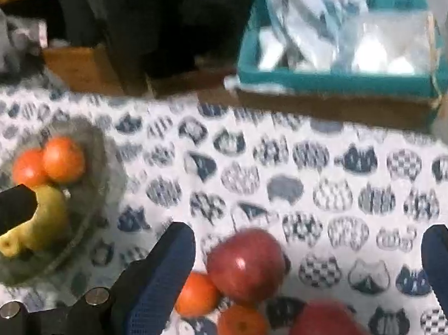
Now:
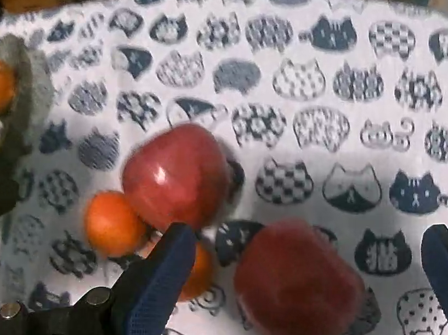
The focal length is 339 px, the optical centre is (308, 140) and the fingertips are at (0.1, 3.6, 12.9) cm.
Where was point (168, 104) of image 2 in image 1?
[231, 206]
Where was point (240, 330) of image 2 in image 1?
out of view
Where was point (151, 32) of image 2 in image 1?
[214, 143]
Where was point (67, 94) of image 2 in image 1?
[143, 186]
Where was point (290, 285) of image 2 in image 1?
out of view
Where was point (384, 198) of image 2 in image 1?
[391, 285]
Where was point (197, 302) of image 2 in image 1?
out of view
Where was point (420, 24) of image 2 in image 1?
[426, 152]
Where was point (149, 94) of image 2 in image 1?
[216, 196]
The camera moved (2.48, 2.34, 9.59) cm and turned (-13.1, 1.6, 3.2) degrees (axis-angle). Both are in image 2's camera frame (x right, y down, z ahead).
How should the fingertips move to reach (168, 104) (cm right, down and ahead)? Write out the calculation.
Match in image 1: (231, 206)
Lens distortion: too large to triangulate
Estimated depth: about 26.0 cm
Right of the camera: about -11.5 cm
Down from the camera: about -3.0 cm
Offset = (right, down, depth) - fingertips = (-11.5, -3.0, 26.0) - (0.1, 3.6, 12.9) = (-11.6, -6.6, 13.1) cm
Between the fingers? no
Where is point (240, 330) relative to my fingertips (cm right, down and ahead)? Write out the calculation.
Match in image 1: out of view, so can't triangulate
Estimated depth: about 19.3 cm
Right of the camera: about -4.4 cm
Down from the camera: about 12.4 cm
Offset = (right, down, depth) - fingertips = (-4.4, 12.4, 19.3) - (0.1, 3.6, 12.9) = (-4.5, 8.8, 6.4) cm
Between the fingers? no
